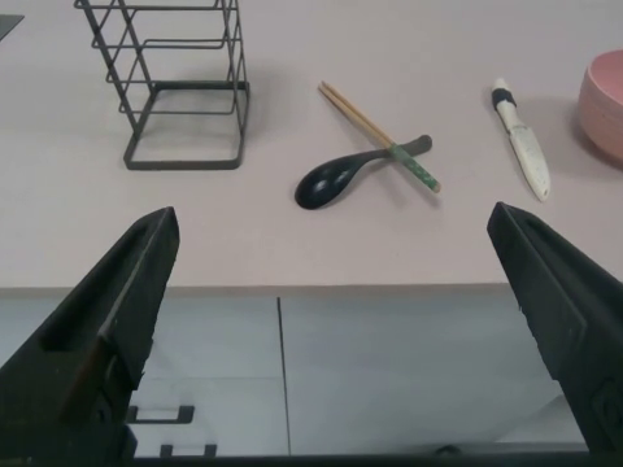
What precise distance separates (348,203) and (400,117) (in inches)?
6.27

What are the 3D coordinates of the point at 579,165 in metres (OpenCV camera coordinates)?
(0.285, -0.073, 0.456)

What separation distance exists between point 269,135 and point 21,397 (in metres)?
0.42

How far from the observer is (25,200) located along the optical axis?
0.39 meters

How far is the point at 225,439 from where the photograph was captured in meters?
0.79

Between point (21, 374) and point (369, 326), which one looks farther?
point (369, 326)

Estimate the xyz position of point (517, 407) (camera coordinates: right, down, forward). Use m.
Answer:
(0.356, 0.303, 0.735)

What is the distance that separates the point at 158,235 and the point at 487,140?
1.462 feet

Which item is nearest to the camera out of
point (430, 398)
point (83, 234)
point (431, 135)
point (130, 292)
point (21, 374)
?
point (21, 374)

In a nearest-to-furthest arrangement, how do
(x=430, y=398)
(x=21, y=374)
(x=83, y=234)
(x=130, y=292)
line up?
1. (x=21, y=374)
2. (x=130, y=292)
3. (x=83, y=234)
4. (x=430, y=398)

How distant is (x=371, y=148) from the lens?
45.3 cm

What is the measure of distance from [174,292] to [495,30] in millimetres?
636

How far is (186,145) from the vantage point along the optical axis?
44.1cm

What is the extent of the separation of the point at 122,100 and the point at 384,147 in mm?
264

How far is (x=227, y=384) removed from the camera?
551 millimetres

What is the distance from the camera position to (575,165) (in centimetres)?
45.6

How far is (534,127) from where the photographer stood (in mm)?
498

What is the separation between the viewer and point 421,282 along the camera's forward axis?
34.4cm

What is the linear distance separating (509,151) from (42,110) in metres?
0.53

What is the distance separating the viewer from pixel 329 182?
384 mm

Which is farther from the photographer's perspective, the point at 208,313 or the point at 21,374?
the point at 208,313

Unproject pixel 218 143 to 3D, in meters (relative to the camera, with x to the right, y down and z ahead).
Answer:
(-0.098, -0.094, 0.446)

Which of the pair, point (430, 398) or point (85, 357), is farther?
point (430, 398)
